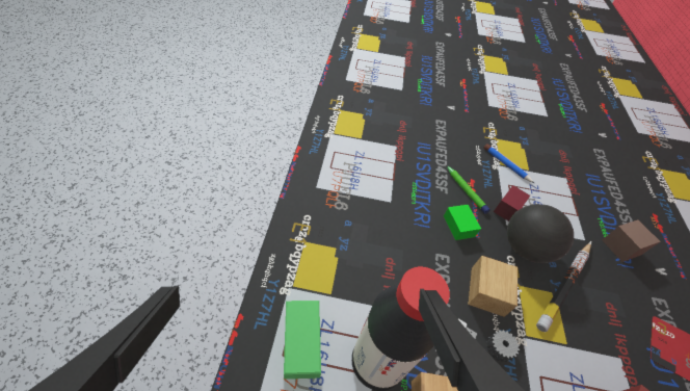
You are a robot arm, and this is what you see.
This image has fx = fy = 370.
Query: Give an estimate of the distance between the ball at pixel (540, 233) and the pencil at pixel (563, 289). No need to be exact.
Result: around 7 cm
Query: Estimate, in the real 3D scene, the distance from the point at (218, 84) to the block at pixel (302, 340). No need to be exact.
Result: around 158 cm
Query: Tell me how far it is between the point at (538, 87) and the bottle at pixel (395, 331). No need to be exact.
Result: around 61 cm
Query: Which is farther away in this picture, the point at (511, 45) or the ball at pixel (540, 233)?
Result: the point at (511, 45)
